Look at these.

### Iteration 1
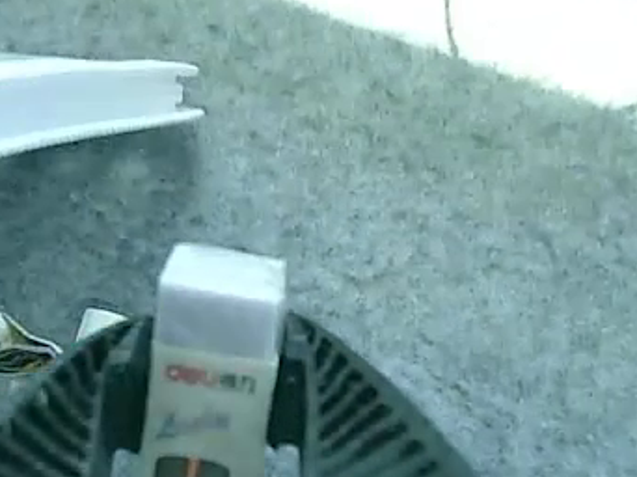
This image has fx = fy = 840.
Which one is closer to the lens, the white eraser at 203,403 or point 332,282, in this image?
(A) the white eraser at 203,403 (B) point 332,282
A
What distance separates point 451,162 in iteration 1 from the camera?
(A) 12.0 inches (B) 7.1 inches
A

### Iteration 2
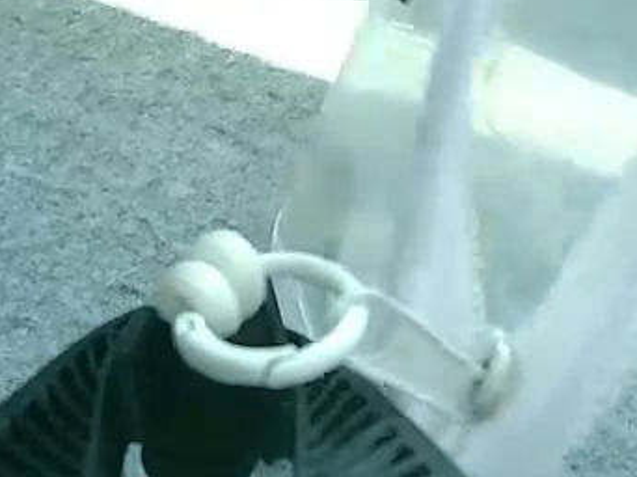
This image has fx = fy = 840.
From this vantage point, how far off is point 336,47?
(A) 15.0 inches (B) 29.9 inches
A
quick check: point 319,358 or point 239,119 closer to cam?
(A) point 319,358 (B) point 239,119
A
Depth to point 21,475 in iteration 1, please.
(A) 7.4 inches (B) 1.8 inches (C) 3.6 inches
C
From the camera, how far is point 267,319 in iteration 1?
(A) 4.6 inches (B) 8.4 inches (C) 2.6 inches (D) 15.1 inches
A
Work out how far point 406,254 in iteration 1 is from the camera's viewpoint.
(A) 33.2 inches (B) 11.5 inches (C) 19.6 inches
B
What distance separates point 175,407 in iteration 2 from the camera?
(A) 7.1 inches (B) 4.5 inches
B
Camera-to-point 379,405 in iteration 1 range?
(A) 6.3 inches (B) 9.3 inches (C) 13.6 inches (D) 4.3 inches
D
